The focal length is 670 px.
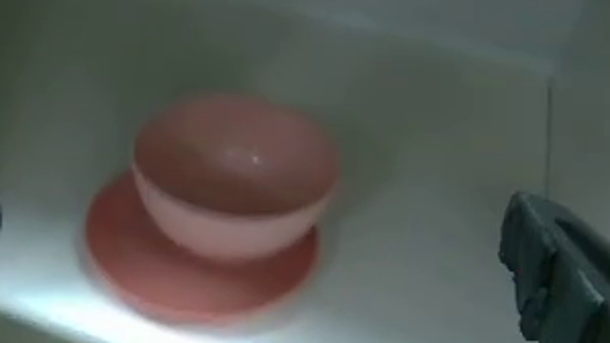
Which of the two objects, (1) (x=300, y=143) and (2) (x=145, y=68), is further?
(2) (x=145, y=68)

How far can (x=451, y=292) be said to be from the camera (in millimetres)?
469

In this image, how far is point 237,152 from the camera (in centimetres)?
49.9

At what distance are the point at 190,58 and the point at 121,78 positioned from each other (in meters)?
0.074

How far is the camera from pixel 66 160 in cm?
51.3

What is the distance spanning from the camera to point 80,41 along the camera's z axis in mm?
638

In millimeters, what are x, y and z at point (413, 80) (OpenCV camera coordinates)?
(100, -84, 662)

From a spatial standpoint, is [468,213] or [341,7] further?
[341,7]

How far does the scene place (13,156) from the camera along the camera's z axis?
20.06 inches

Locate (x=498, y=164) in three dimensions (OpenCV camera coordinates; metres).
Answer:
(0.158, -0.004, 0.584)

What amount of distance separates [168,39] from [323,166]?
0.279m

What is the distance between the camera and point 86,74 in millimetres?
600

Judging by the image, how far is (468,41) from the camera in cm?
71.9

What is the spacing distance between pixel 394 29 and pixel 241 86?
0.193 metres

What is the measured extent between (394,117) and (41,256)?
330 mm

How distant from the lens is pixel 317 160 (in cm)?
46.4

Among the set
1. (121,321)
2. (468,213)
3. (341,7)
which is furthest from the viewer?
(341,7)

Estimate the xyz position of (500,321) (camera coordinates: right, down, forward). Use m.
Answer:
(0.128, 0.100, 0.455)

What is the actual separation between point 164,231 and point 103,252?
0.144 ft

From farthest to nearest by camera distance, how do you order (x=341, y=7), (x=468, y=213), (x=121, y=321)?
(x=341, y=7)
(x=468, y=213)
(x=121, y=321)

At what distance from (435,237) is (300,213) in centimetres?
14.1

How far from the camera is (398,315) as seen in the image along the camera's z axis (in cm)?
44.8

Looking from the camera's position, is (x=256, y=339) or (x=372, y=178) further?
(x=372, y=178)
